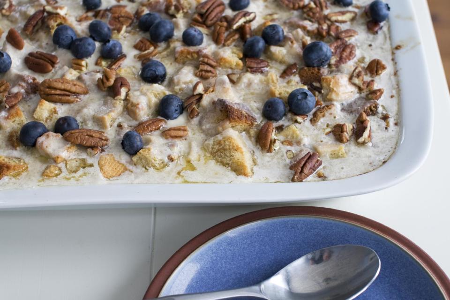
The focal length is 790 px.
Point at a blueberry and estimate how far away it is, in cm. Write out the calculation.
Position in the image: (317, 54)
Edges: (303, 57), (331, 51)
Span in the image = sqrt((331 - 303)**2 + (57 - 51)**2) = 29 px
Real span ~ 1.7 cm
Distance = focal length * real span / span in the image = 790 * 1.7 / 29 = 46.3 cm
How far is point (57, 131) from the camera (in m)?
0.46
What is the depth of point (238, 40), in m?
0.51
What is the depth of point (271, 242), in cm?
42.6
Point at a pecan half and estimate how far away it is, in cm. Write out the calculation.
Position in the image: (62, 90)
Edges: (39, 89), (88, 91)
Span in the image = sqrt((88 - 39)**2 + (91 - 89)**2) = 49 px
Real span ~ 2.9 cm
Distance = focal length * real span / span in the image = 790 * 2.9 / 49 = 46.8 cm
